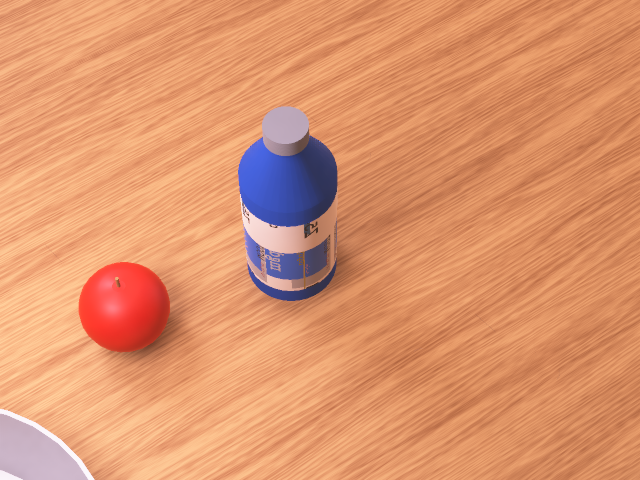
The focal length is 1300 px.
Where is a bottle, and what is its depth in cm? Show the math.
Location: (289, 208)
Edge pixels: (241, 203), (336, 203)
Span in the image = 336 - 241 = 95 px
Real span ≈ 6.4 cm
Depth = focal length · real span / span in the image = 1300 · 6.4 / 95 = 87.6 cm
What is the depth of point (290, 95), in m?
1.05
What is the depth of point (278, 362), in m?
0.92
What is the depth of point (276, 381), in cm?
91.4
